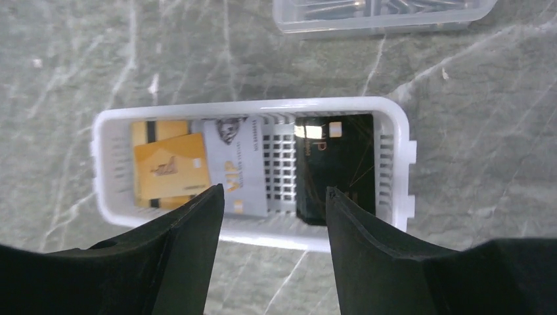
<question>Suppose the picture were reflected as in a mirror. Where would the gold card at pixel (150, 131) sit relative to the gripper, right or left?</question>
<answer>right</answer>
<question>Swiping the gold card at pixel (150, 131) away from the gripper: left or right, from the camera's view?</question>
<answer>left</answer>
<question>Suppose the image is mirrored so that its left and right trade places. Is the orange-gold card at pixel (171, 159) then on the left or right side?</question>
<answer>right</answer>
